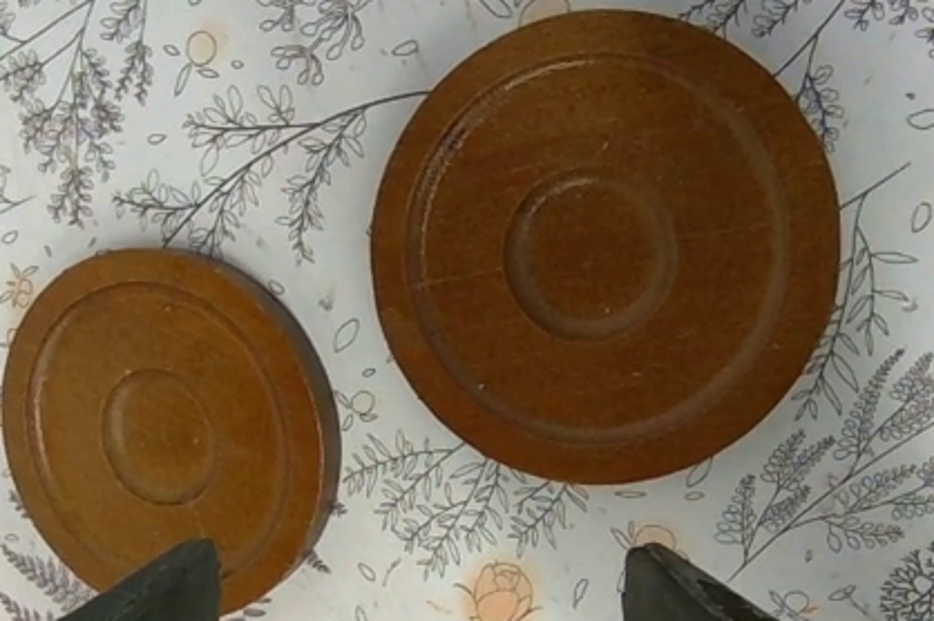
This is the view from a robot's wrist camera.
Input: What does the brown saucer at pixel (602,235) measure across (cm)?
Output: 10.8 centimetres
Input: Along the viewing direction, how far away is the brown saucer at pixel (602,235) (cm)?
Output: 22.6 centimetres
